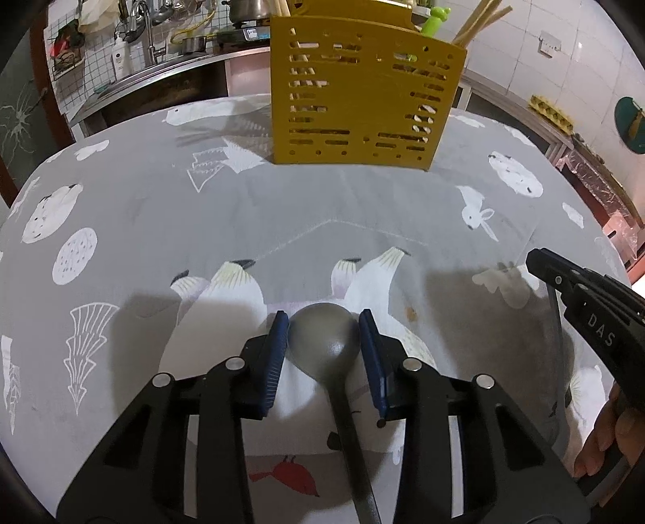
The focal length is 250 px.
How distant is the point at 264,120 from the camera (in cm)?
25.0

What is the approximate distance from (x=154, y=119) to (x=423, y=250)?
1.237ft

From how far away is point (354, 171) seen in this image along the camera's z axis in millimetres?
205

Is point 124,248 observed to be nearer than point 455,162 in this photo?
Yes

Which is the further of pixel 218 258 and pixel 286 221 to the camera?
pixel 286 221

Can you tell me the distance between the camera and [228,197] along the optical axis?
0.575ft

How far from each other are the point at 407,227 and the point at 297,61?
14.5 cm

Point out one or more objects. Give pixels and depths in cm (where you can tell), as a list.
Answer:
- grey spoon [322, 343]: 10.9 cm
- green utensil [433, 22]
- yellow slotted utensil holder [363, 93]: 15.9 cm

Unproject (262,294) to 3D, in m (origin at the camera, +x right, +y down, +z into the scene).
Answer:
(-0.033, 0.021, 0.135)

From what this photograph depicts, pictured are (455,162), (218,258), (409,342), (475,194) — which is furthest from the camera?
(455,162)

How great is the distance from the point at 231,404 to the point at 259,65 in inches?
44.62

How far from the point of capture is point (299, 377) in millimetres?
110

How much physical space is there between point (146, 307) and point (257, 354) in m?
0.09

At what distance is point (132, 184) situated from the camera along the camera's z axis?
0.18 m

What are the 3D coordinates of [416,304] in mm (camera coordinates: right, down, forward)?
(55, 28, 137)

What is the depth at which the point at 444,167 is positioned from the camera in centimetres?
22.6

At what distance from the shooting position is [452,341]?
0.12 m

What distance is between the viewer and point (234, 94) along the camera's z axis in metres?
0.82
